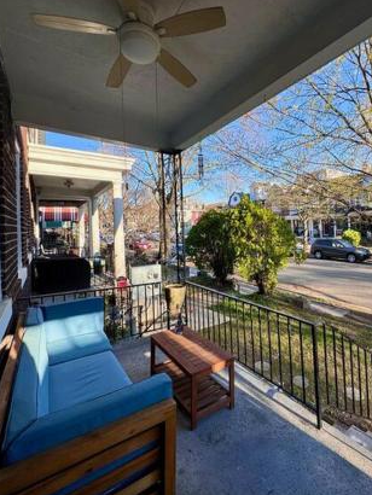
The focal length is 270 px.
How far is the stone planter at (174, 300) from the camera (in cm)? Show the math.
Edges: (174, 283), (174, 317)
Real size ≈ 37.3 cm
Size in the image = 317 − 283 = 34 px
Distance = focal length × real size ÷ size in the image = 270 × 37.3 ÷ 34 = 296.2 cm
